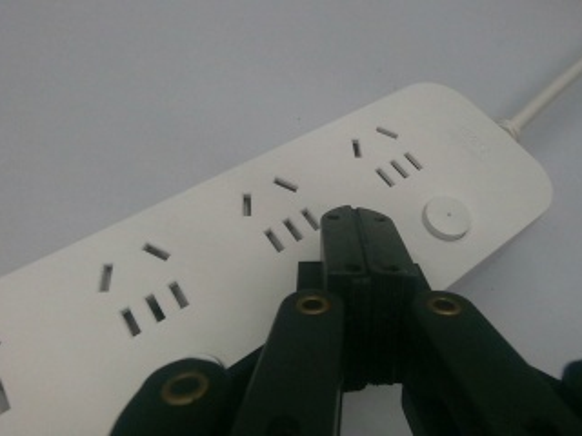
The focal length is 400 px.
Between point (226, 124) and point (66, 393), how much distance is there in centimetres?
11.8

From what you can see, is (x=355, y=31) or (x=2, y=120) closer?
(x=2, y=120)

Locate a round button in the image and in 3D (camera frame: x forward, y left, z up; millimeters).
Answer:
[448,218], at (117, -47, 0)

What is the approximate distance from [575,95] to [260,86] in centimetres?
16.3

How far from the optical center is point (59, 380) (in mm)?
91

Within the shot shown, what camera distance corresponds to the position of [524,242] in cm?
15.3

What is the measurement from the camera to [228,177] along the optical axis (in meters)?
0.12

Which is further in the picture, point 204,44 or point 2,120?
point 204,44

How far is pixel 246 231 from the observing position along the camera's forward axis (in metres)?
0.11

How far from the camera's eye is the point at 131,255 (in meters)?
0.11

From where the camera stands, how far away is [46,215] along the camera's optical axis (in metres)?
0.15

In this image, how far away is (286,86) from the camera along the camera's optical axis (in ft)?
0.62

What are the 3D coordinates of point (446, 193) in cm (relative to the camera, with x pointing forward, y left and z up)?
(12.3, -4.9, 0.8)

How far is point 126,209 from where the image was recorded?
15.0cm

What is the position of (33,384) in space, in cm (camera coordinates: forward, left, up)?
(9.1, 5.8, -3.7)

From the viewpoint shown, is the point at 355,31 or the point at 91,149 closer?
the point at 91,149

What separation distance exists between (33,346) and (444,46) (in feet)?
0.73

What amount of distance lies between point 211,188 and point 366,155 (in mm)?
51
